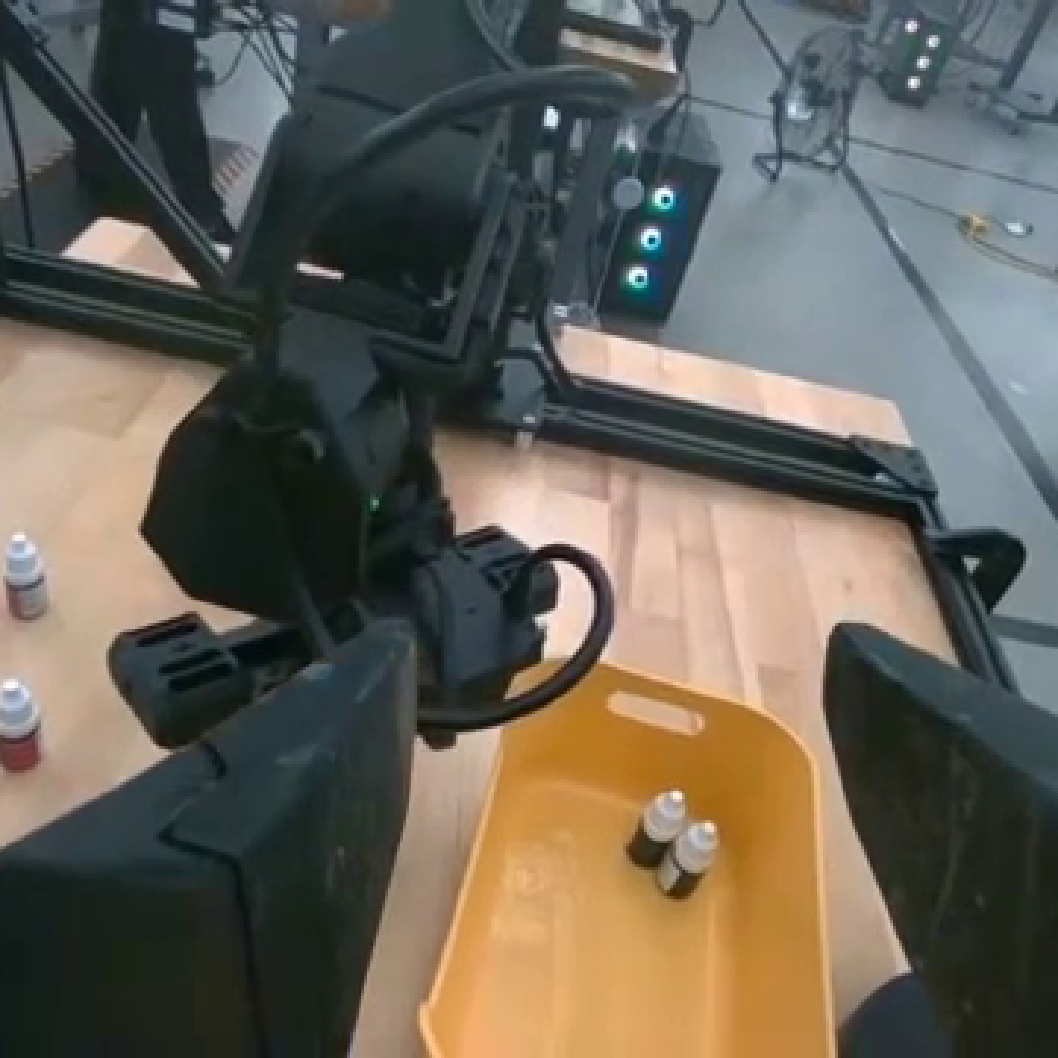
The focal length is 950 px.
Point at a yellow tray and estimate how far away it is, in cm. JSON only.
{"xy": [592, 968], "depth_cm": 41.6}
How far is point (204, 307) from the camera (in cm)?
72.4
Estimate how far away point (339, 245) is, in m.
0.297
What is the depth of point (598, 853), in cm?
46.2
